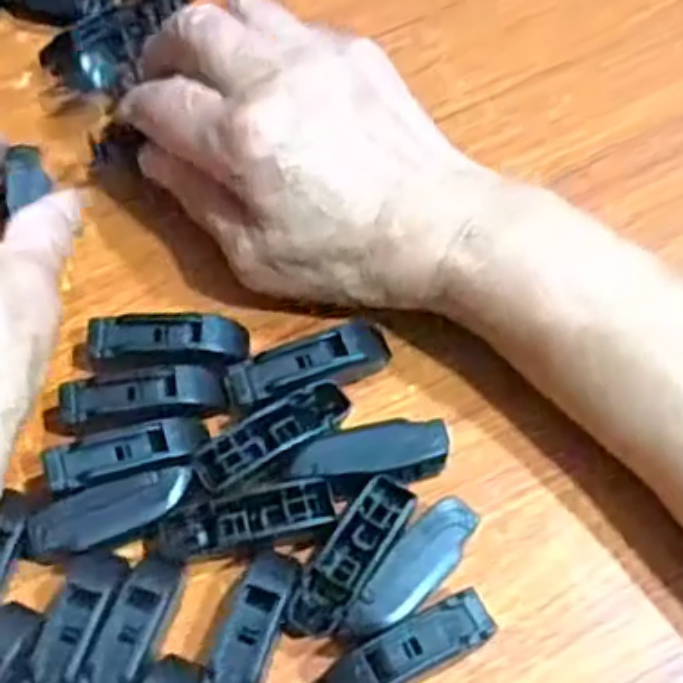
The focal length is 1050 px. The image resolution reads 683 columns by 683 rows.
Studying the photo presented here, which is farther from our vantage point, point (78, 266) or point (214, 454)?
point (78, 266)

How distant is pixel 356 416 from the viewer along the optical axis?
0.363 m

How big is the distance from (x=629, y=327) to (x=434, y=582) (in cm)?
9.8

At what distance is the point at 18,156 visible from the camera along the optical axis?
0.394 m

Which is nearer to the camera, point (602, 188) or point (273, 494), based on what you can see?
point (273, 494)

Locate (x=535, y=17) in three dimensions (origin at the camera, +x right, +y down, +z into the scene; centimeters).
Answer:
(8.0, -13.3, 45.2)

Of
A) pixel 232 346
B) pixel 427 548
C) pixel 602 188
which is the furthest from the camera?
pixel 602 188

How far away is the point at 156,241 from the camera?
401mm

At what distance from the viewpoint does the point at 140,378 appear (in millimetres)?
357

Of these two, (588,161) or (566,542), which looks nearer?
(566,542)

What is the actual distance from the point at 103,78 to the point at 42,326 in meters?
0.126

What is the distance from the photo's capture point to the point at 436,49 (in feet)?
1.456

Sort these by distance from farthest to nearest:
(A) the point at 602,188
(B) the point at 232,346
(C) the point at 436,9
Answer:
(C) the point at 436,9, (A) the point at 602,188, (B) the point at 232,346

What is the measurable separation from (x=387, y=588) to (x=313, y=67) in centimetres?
17.3

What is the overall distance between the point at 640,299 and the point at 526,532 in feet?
0.271

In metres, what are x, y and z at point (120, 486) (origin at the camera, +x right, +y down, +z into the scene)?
(-0.072, 0.047, 0.335)

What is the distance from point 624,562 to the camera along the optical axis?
339mm

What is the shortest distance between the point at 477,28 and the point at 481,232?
0.474 ft

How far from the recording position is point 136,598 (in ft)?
1.047

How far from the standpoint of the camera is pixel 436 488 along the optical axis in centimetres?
35.0

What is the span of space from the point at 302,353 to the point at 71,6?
0.621 feet

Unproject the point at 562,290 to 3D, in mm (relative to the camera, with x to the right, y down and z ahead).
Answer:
(69, -16, 334)

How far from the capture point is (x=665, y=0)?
453 mm
